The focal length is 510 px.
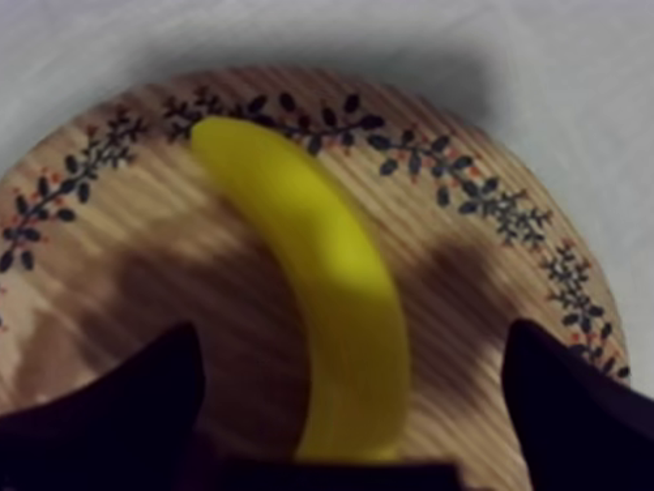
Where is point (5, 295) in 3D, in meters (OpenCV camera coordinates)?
(-0.122, 0.019, 0.163)

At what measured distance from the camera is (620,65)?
197 millimetres

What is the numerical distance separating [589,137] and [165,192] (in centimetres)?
17.3

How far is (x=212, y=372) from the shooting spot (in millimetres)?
177

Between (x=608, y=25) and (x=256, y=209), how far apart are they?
18.5cm

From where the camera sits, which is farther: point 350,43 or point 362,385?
point 350,43

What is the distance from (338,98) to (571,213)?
0.107 metres

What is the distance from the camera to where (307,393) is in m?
0.181

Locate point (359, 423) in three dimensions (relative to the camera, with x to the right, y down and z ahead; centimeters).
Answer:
(0.9, 5.5, 15.0)

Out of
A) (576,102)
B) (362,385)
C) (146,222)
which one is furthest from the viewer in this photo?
(576,102)

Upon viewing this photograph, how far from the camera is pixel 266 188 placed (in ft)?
0.497

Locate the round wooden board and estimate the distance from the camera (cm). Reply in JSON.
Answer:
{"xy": [496, 216], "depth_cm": 18.1}

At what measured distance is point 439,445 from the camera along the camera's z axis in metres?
0.185

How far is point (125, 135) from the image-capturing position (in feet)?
0.550

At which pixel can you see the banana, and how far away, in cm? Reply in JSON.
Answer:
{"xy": [324, 248], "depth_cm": 14.8}

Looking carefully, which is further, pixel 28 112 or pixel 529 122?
pixel 529 122

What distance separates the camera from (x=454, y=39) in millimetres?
188

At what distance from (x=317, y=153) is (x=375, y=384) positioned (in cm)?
8.0

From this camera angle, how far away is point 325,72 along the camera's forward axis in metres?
0.171
